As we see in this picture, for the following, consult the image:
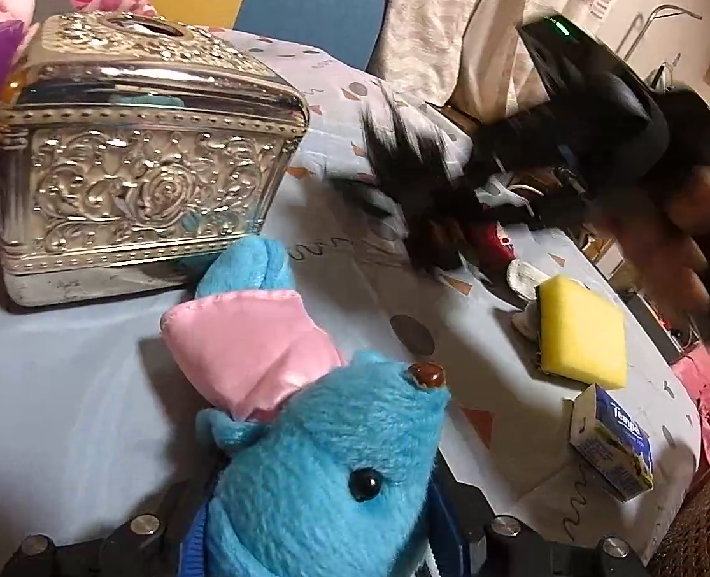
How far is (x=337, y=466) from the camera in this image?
0.081 metres

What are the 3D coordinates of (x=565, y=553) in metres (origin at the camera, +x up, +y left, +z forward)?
(-0.057, -0.050, 0.064)

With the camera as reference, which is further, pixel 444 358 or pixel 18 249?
pixel 444 358

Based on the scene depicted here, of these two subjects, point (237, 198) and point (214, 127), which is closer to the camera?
point (214, 127)

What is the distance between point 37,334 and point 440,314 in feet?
0.734

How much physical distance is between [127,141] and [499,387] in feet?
0.733

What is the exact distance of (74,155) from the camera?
9.2cm

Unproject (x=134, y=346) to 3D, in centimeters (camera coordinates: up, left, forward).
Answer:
(-2.0, 8.4, 13.2)

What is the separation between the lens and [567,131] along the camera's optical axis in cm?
16.4

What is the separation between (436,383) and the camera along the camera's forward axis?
9.8 cm

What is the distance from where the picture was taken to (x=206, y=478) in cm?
8.7

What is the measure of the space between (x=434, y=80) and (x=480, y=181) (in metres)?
0.984

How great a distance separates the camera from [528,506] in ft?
0.515

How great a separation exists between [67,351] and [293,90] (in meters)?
0.131

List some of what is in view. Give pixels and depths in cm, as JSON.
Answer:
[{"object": "embossed silver tissue box", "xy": [136, 169], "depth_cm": 11.1}, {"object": "patterned tablecloth", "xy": [41, 379], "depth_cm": 10.2}, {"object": "blue plush toy", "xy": [321, 488], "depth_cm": 7.7}, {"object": "yellow sponge", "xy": [582, 341], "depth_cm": 24.7}, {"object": "small blue Tempo tissue pack", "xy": [610, 449], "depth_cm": 18.9}]

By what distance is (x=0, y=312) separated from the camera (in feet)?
0.359

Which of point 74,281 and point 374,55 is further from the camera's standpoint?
point 374,55

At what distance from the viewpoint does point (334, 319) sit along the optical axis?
0.654 feet
